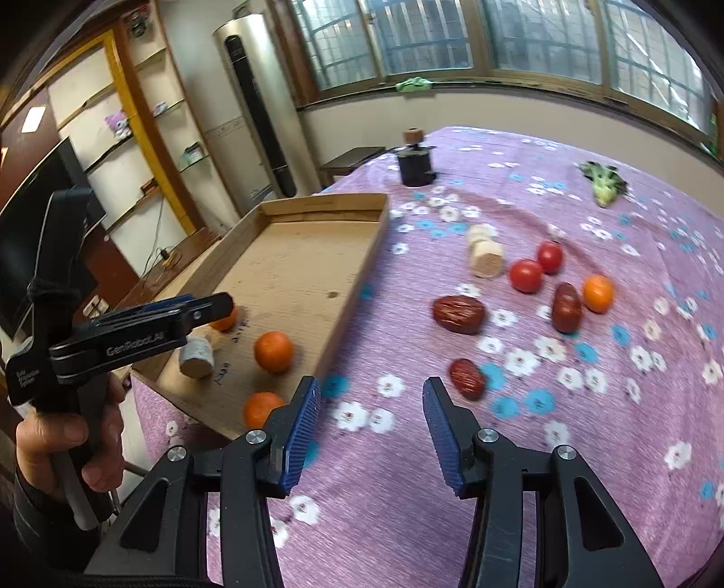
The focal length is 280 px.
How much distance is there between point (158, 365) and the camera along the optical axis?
0.781 feet

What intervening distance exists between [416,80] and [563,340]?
148.0 cm

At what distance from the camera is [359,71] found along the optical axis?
4.544 ft

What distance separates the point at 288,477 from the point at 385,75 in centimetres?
187.1

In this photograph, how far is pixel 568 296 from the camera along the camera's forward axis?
0.180 metres

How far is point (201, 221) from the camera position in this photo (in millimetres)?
1687

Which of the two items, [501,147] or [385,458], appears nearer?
[385,458]

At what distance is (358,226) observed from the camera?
344 millimetres

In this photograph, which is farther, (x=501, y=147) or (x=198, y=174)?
(x=198, y=174)

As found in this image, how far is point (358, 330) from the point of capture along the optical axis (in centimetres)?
23.8

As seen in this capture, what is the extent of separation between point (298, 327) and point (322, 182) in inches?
82.86

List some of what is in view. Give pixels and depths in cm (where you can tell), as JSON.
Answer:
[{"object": "black grinder", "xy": [415, 163], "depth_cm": 37.9}, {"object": "pale cylinder", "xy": [197, 358], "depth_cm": 20.9}, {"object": "shallow cardboard tray", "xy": [362, 253]}, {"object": "small orange", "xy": [597, 293], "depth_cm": 17.6}, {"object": "green vegetable", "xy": [603, 183]}]

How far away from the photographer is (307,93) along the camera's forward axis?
153.7cm

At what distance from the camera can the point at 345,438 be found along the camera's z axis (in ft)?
0.575

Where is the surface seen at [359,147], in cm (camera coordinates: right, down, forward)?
(-6.1, -108.4, 161.3)

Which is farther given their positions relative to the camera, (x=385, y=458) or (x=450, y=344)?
(x=450, y=344)

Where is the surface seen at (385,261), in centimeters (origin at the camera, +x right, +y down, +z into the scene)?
(1.7, -5.4, 29.3)

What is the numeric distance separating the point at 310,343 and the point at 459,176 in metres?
0.362
